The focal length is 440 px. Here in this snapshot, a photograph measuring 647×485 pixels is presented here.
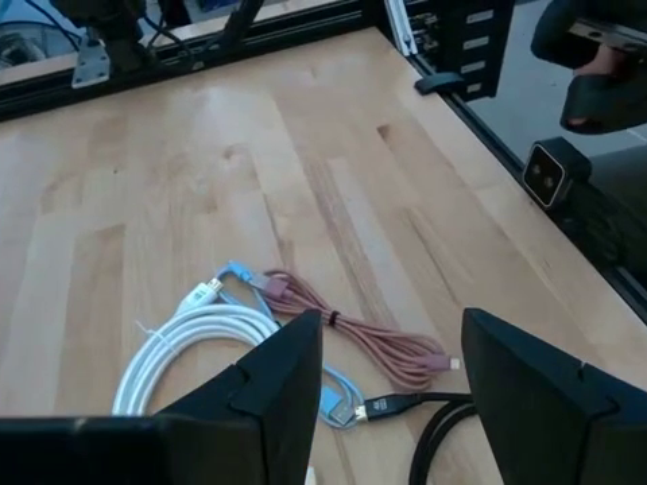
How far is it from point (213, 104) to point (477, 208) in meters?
0.372

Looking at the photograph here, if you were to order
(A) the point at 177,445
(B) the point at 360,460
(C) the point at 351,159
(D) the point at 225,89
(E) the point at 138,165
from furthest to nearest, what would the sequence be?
1. (D) the point at 225,89
2. (E) the point at 138,165
3. (C) the point at 351,159
4. (B) the point at 360,460
5. (A) the point at 177,445

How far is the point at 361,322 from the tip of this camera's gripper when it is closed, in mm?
220

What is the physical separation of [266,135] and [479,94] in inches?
18.41

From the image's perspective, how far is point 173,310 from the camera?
369mm

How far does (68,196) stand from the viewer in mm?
493

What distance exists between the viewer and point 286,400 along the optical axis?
0.071m

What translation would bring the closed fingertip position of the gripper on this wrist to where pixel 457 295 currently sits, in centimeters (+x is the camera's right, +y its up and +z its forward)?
(8.8, -2.1, 22.7)

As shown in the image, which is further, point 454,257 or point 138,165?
point 138,165

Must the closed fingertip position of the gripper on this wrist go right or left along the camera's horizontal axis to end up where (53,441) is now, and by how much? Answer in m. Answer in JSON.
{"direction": "left", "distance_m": 0.039}

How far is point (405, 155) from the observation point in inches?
17.94

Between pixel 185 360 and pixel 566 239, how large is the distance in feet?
1.058

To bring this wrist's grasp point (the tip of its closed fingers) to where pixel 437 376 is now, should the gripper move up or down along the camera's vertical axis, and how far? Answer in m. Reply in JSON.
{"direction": "down", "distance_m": 0.072}

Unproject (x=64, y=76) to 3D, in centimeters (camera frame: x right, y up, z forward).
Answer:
(-38.0, 24.5, 66.4)

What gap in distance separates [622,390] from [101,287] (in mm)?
414

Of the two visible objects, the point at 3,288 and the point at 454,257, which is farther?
the point at 3,288

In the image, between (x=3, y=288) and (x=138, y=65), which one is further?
(x=138, y=65)

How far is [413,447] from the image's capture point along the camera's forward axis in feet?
0.881

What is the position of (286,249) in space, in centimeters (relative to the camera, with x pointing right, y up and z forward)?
(-3.2, -0.7, 39.4)

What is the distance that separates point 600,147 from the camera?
1639mm

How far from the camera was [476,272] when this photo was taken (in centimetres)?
34.6

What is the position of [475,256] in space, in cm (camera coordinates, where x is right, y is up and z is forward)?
(12.7, -1.2, 35.6)

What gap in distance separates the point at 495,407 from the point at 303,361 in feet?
0.130

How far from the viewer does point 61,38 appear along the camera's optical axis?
1.828 meters

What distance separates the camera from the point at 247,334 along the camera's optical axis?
1.079ft

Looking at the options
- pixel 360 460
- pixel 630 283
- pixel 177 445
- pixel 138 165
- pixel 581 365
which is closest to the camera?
pixel 177 445

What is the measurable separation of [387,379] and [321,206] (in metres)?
0.184
